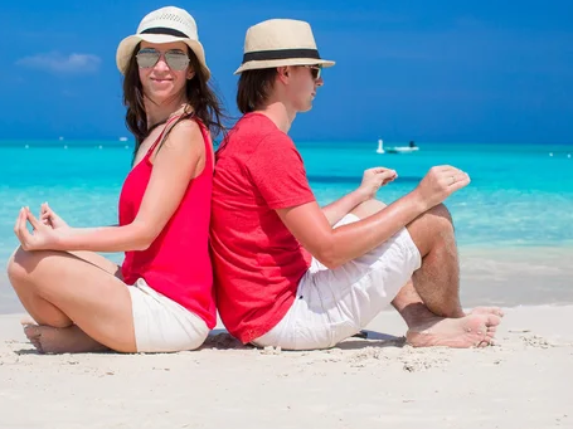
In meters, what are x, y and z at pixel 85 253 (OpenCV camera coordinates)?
(-0.88, 0.17, 4.09)

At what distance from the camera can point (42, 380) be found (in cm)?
360

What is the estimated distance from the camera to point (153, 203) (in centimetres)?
372

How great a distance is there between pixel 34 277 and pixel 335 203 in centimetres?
143

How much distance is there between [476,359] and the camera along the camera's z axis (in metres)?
3.92

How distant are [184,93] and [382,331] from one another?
1846 mm

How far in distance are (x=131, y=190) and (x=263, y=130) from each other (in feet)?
2.01

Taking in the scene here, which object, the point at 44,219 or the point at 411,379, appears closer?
the point at 411,379

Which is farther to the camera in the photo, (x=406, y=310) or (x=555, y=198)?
(x=555, y=198)

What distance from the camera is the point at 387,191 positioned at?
82.4 ft

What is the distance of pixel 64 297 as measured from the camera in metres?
3.81

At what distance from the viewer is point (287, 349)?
4123 millimetres

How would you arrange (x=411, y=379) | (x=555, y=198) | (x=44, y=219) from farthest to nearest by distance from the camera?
1. (x=555, y=198)
2. (x=44, y=219)
3. (x=411, y=379)

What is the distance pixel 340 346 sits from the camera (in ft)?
14.4

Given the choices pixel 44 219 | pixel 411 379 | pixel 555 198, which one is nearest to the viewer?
pixel 411 379

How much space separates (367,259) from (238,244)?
1.78 ft

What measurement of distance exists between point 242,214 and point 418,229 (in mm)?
744

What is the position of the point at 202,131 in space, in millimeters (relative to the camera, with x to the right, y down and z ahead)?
(-348, -343, 3872)

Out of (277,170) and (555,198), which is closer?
(277,170)

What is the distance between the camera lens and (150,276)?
12.8ft

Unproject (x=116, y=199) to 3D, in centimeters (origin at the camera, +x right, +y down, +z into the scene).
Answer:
(-373, -33, 2065)

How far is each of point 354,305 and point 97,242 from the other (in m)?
1.10

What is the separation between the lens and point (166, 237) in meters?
3.86
